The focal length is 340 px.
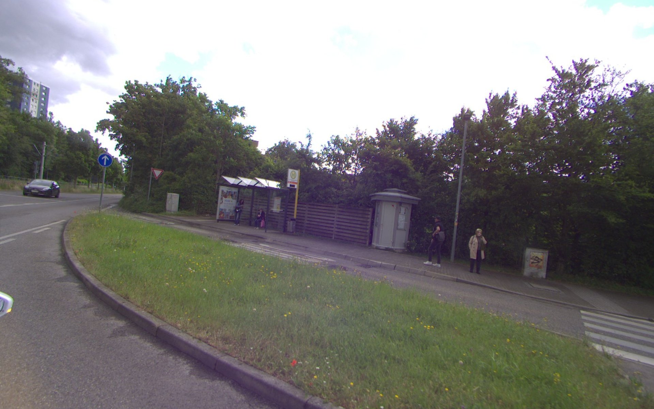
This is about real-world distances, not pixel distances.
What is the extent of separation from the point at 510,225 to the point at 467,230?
1942 mm

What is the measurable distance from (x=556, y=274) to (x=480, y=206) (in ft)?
13.6

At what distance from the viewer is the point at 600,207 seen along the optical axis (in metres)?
12.5

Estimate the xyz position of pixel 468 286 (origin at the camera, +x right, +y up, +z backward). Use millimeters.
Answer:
(4124, -2072, -9932)

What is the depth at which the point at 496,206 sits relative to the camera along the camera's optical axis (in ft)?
48.9

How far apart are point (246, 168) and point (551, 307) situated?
22.8m

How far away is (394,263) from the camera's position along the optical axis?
11.8 meters

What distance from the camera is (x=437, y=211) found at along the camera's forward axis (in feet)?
54.7

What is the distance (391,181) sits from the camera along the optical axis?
16597 mm

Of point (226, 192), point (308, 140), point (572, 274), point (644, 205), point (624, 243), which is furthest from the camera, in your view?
point (226, 192)

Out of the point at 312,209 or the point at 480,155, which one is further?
the point at 312,209

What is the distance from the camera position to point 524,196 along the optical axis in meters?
14.2

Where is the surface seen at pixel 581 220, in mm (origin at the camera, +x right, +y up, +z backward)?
(10310, -243, -13665)

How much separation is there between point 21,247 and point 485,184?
1588cm

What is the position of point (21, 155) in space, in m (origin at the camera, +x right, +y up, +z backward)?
(-68.49, 12.38, -75.00)

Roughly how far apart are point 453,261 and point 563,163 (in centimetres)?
543

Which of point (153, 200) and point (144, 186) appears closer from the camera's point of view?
point (153, 200)

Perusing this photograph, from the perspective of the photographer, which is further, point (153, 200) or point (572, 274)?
point (153, 200)

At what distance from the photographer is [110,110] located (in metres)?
32.7

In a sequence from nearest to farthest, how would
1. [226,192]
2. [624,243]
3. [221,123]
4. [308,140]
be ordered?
[624,243] → [308,140] → [226,192] → [221,123]

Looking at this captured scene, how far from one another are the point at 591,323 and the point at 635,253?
9957 millimetres

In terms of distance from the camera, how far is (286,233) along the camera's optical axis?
18709 mm

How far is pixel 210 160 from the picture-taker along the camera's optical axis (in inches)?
943
